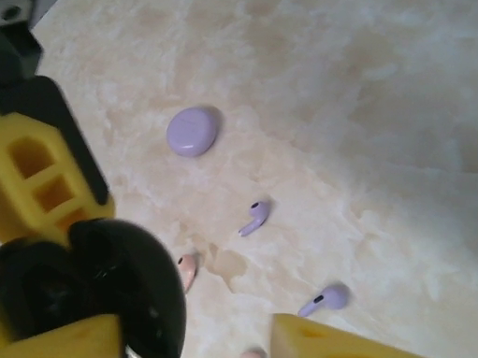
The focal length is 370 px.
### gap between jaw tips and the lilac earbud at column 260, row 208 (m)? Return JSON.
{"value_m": 0.208}

